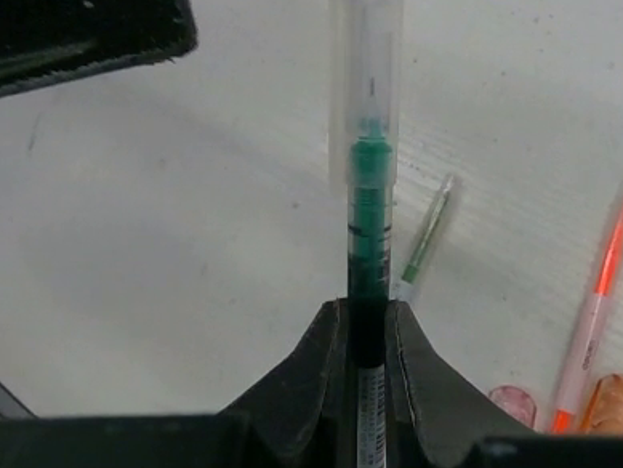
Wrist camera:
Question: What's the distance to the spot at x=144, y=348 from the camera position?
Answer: 12.9in.

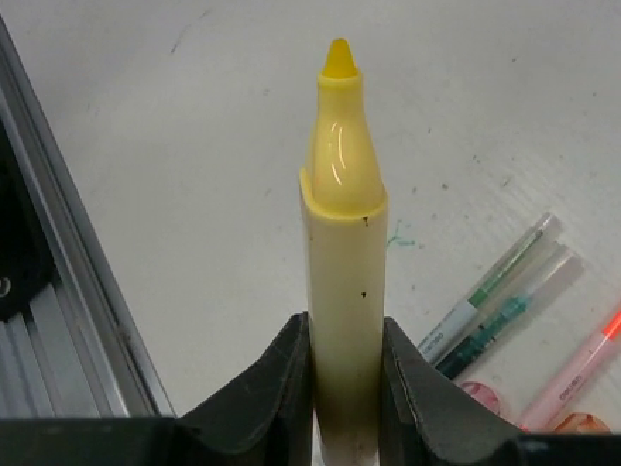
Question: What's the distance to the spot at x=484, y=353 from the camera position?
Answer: 9.3in.

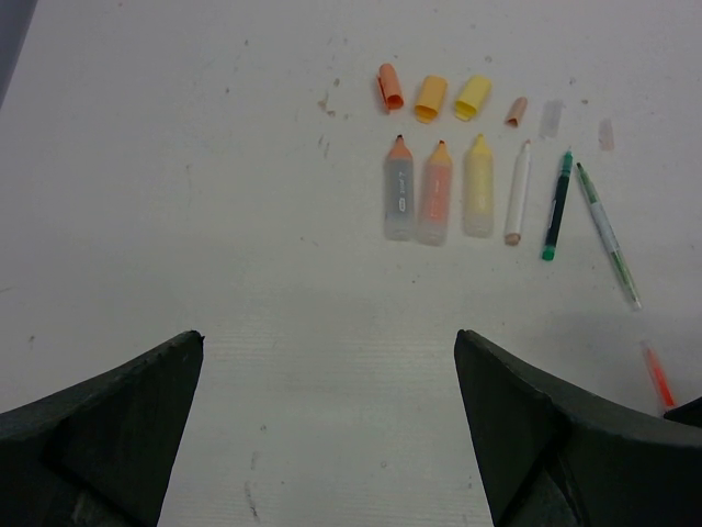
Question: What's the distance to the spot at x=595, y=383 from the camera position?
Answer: 13.5in.

